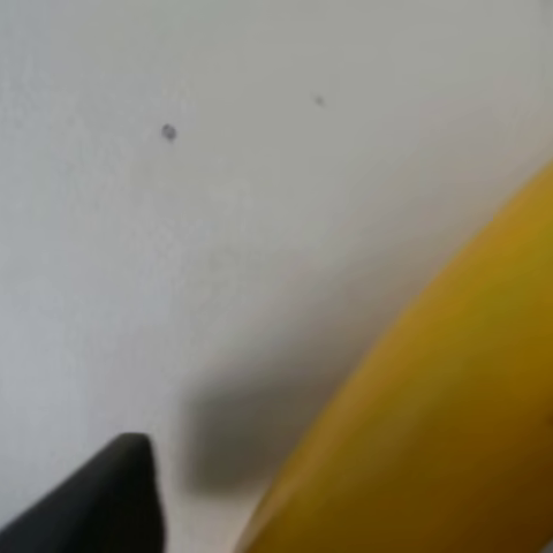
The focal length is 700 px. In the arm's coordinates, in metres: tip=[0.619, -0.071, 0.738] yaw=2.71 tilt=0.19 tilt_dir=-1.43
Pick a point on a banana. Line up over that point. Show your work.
Banana: at (495, 381)
Going straight down, the gripper lands at: (362, 452)
Error right in the image ≈ 0.019 m
Error up in the image ≈ 0.020 m
Image right, in the arm's axes = (cos(yaw), sin(yaw)) = (cos(2.71), sin(2.71)) = (-0.908, 0.418)
Image up, in the arm's axes = (-sin(yaw), cos(yaw)) = (-0.418, -0.908)
Move = error right × image right + error up × image up = 0.019 × (-0.908, 0.418) + 0.020 × (-0.418, -0.908) = (-0.026, -0.010) m
Goal = tip + move = (0.619, -0.071) + (-0.026, -0.010) = (0.593, -0.081) m
Distance to move = √((-0.026)² + (-0.010)²) = 0.028 m
Already lined up (within 0.02 m)? 0.028 ≥ 0.02, so no
